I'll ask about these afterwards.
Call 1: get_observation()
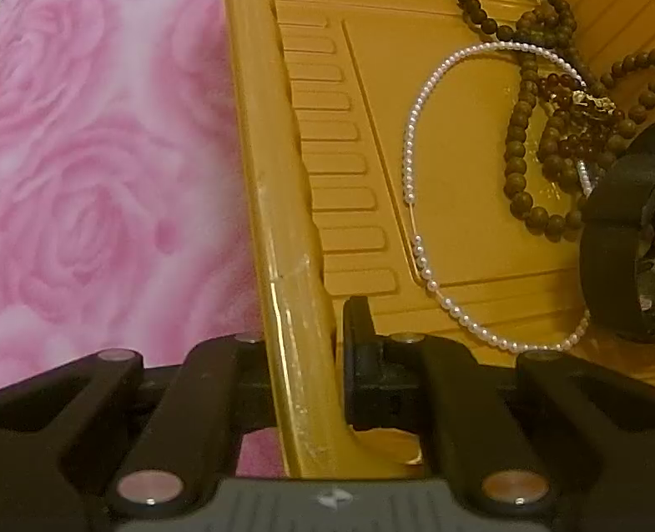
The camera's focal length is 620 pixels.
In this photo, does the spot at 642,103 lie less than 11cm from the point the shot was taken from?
no
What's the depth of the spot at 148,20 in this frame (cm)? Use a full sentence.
From where the picture was taken, the spot at 148,20 is about 31.0cm away.
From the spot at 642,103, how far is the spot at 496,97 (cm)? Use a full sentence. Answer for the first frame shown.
As the crow flies, the spot at 642,103 to the spot at 496,97 is 6.4cm.
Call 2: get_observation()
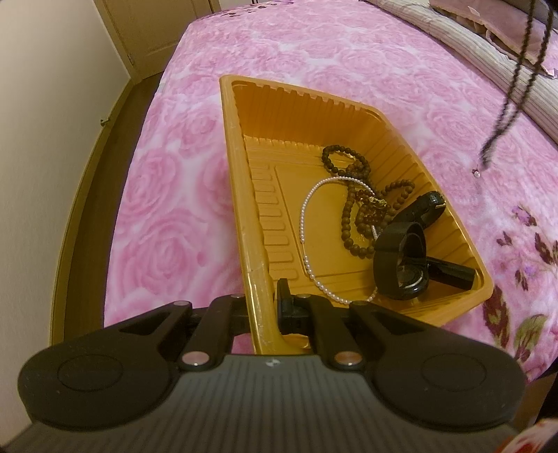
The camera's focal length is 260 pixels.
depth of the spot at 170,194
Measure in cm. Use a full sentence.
The distance between the lens and the spot at 170,194 is 31.1cm.
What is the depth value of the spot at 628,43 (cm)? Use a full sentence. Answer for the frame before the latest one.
Looking through the camera, the spot at 628,43 is about 24.6cm away.
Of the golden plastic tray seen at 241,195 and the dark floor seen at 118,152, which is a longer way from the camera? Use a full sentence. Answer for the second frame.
Of the golden plastic tray seen at 241,195 and the dark floor seen at 118,152, the one farther from the camera is the dark floor.
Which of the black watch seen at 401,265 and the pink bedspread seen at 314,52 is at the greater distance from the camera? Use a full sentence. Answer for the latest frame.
Between the black watch seen at 401,265 and the pink bedspread seen at 314,52, the more distant from the lens is the pink bedspread.
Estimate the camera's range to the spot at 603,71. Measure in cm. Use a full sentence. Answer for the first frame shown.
The image puts the spot at 603,71 at a depth of 25.8cm.
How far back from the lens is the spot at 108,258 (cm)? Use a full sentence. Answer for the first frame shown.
From the lens, the spot at 108,258 is about 25.7cm away.
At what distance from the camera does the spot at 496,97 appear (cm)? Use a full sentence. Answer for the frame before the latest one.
The distance between the lens and the spot at 496,97 is 24.7cm.
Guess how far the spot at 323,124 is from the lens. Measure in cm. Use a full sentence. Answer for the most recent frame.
The distance between the lens and the spot at 323,124 is 29.5cm.
